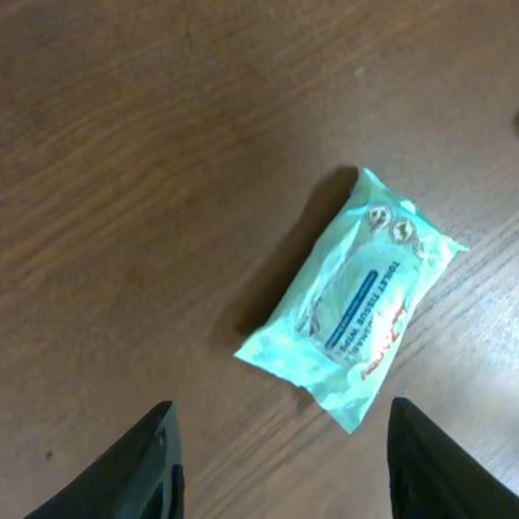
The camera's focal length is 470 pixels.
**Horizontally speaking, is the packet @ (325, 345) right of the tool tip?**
Yes

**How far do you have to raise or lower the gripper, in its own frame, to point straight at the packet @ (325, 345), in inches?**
down 3.2

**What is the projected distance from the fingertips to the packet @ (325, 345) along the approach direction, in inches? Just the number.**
5.4

